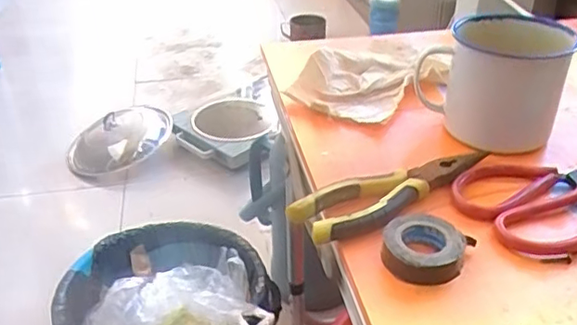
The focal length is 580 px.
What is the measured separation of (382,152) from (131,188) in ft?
3.354

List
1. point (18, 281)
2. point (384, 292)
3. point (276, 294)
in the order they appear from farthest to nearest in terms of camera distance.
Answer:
point (18, 281), point (276, 294), point (384, 292)

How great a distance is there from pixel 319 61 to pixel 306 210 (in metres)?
0.214

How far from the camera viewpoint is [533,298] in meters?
0.374

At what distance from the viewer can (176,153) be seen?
4.863 ft

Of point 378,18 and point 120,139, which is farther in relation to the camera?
point 120,139

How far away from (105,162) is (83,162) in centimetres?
10.9

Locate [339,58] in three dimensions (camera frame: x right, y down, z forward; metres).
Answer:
(0.053, -0.108, 0.607)

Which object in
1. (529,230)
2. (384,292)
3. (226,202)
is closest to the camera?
(384,292)

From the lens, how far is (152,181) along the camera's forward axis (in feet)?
4.712

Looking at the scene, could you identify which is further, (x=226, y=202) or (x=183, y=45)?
(x=183, y=45)

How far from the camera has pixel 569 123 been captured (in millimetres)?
570

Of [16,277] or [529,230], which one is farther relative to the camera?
[16,277]

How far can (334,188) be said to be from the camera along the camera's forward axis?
17.80 inches

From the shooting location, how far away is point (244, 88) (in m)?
1.648

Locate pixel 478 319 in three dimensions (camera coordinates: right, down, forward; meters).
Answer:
(0.117, 0.097, 0.360)

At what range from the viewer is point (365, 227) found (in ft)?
1.389

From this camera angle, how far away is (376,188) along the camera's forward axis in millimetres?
458

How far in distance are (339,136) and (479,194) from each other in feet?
0.461

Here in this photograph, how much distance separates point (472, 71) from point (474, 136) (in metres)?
0.058

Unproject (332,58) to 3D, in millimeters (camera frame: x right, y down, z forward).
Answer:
(45, -107, 601)

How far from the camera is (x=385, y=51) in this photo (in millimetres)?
646

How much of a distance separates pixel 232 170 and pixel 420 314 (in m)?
1.007
